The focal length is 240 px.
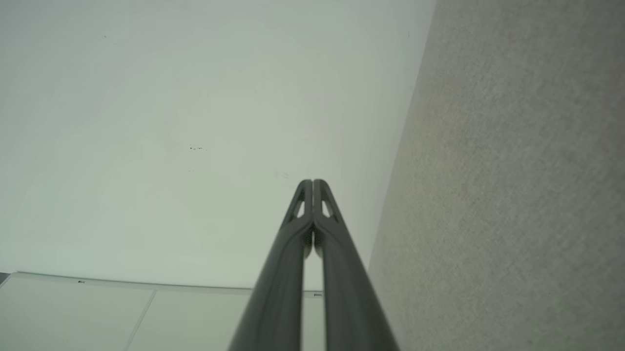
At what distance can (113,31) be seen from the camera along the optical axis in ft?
1.498

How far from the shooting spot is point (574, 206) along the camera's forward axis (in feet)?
0.379

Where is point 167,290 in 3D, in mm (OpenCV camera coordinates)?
(-492, 404, 797)

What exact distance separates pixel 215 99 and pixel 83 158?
1.290 ft

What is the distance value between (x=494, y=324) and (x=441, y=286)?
2.61 inches

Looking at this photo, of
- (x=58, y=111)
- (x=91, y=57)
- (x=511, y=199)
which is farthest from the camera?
(x=58, y=111)

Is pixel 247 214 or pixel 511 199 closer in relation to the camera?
pixel 511 199

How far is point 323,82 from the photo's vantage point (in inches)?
20.47

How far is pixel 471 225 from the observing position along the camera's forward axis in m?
0.191

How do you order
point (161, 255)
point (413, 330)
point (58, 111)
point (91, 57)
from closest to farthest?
point (413, 330) < point (91, 57) < point (58, 111) < point (161, 255)

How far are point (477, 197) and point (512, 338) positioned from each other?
98 millimetres

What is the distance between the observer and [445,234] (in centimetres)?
22.9

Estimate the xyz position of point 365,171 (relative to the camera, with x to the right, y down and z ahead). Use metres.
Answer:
(0.139, -0.004, 0.615)

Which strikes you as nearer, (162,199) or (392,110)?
(392,110)

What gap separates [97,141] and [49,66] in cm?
18.4

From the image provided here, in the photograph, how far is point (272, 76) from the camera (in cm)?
51.9

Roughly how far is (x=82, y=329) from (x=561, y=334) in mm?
1044

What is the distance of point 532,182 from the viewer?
0.139m

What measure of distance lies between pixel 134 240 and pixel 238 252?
31.9 centimetres

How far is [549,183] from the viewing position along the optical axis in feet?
0.423

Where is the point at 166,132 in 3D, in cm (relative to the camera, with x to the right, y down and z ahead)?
(-34.9, -9.7, 56.7)

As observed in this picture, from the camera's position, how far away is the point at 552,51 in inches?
4.90
